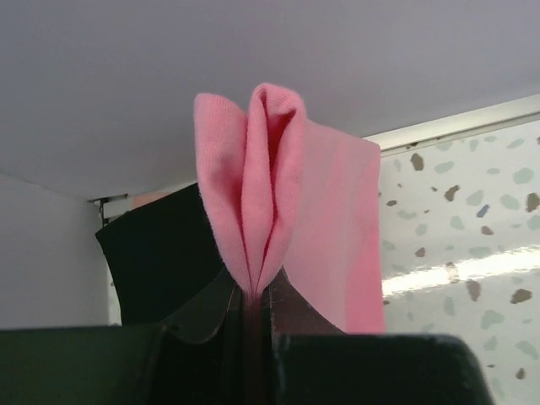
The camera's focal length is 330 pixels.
range to the pink t-shirt at column 253, row 160 (millimeters):
99
range to the point at column 40, row 32 (millimeters):
181
range to the point at column 401, row 111 (millimeters):
336
range to the point at column 110, row 40 (millimeters):
193
range to the point at column 515, row 206 (millimeters):
321
range to the point at column 432, row 198 (millimeters):
340
